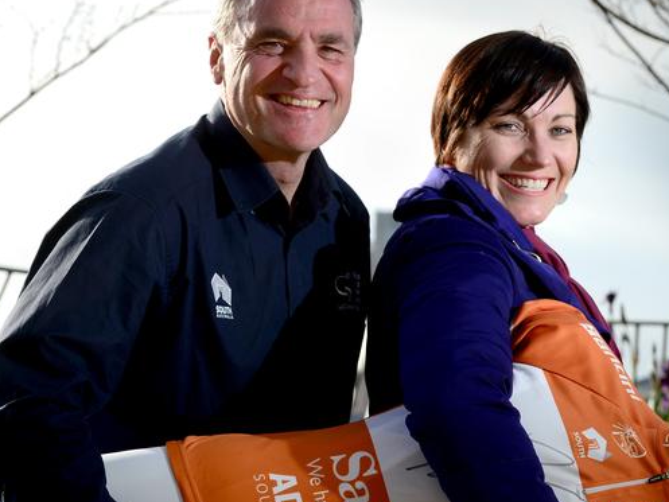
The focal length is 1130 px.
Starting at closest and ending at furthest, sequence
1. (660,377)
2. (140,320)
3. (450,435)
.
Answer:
(450,435) < (140,320) < (660,377)

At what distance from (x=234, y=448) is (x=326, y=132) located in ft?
2.41

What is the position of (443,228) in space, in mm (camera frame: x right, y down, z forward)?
(181, -38, 1880)

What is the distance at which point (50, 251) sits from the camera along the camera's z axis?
205 centimetres

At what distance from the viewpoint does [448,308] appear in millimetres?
1671

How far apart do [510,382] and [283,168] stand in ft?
2.51

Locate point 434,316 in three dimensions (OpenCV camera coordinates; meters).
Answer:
(0.15, 0.10, 1.67)

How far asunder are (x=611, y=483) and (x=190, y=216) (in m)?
0.86

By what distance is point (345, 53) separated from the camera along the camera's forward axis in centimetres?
229

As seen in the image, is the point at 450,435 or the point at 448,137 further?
the point at 448,137

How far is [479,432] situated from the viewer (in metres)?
1.58

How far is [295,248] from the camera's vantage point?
2232 millimetres

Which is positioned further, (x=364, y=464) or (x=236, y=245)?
(x=236, y=245)

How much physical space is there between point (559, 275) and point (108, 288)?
0.81m

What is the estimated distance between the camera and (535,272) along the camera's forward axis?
1.93m

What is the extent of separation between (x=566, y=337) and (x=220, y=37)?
1001 mm

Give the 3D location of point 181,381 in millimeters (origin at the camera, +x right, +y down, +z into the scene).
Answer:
(-277, 236, 2046)

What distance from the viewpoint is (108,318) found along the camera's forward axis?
74.7 inches

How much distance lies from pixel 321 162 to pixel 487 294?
30.7 inches

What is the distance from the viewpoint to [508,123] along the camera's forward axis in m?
2.15

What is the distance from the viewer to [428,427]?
1.60 metres

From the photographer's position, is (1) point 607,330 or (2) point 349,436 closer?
(2) point 349,436

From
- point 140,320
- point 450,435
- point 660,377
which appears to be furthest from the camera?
point 660,377
